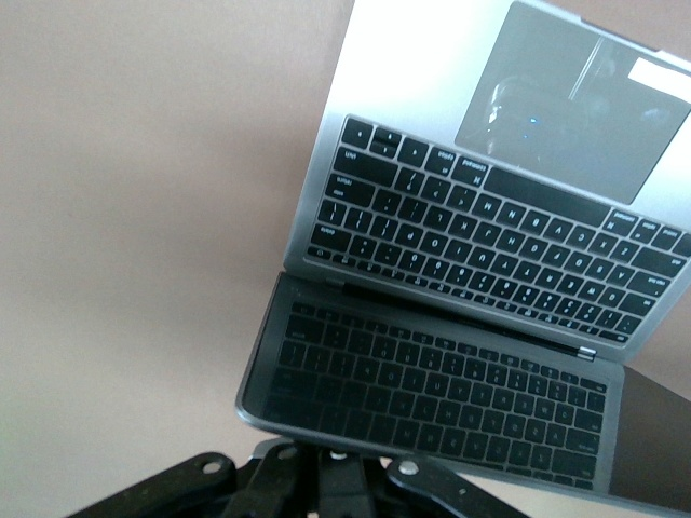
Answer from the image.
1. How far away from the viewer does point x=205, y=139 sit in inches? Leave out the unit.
10.6
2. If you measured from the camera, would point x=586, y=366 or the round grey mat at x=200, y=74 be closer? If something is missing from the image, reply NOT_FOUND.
NOT_FOUND
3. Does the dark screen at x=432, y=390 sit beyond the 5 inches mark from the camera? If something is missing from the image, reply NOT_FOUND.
yep
